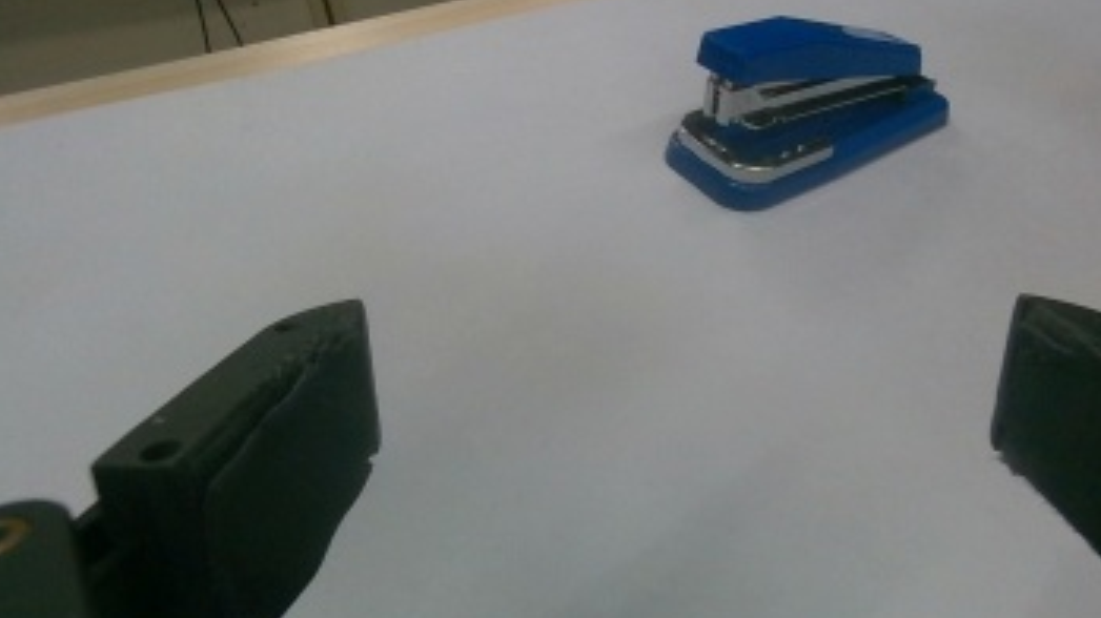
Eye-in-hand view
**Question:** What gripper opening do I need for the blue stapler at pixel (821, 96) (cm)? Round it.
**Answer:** About 7 centimetres, judging by the image.

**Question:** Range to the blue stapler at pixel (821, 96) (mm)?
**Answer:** Roughly 284 millimetres.

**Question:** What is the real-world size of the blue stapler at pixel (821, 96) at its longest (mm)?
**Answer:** My estimate is 111 millimetres.

